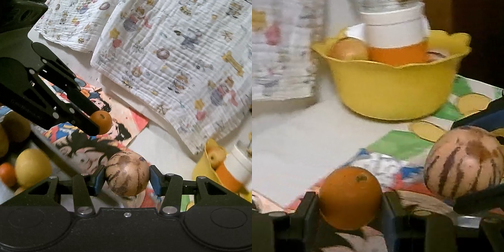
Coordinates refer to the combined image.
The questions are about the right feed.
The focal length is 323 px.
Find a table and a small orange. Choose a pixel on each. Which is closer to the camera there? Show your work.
Table: pixel (277, 151), depth ≈ 39.6 cm
Small orange: pixel (351, 197), depth ≈ 15.9 cm
Compare the depths: 15.9 < 39.6
Closer to the camera: small orange
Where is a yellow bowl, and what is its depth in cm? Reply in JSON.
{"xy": [392, 91], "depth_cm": 39.2}
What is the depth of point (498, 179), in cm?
17.9
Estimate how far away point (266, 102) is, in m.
0.433
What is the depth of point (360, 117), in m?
0.463
